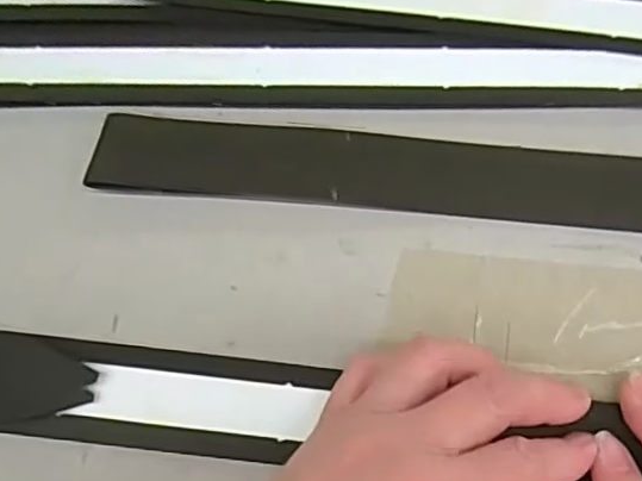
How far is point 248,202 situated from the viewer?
0.953ft

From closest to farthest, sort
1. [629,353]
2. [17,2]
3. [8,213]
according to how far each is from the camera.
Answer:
[629,353] → [8,213] → [17,2]

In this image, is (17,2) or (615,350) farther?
(17,2)

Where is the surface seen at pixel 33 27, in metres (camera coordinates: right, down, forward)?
(-0.123, -0.094, 0.335)

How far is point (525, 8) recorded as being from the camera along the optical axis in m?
0.309

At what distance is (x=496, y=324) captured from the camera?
10.42 inches

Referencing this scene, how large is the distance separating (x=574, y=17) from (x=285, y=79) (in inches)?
5.33

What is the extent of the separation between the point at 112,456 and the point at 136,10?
19.3 cm

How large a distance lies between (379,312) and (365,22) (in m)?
0.137

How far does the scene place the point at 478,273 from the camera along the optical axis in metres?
0.271

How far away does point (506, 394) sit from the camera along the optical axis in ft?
0.714

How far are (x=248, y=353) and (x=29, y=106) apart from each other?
5.71 inches

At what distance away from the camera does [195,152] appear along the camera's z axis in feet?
1.006

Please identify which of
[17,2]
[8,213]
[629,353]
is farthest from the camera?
[17,2]

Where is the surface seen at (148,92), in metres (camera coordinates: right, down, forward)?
(-0.072, -0.064, 0.319)

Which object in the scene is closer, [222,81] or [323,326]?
[323,326]

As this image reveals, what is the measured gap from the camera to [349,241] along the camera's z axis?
285mm

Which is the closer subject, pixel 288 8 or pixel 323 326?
pixel 323 326

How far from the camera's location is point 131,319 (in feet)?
0.932

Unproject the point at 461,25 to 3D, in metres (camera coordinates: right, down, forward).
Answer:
(0.065, -0.099, 0.312)

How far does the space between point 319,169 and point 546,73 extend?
0.364ft

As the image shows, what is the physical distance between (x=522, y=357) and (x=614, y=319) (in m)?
0.040

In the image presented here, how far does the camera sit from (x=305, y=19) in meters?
0.324
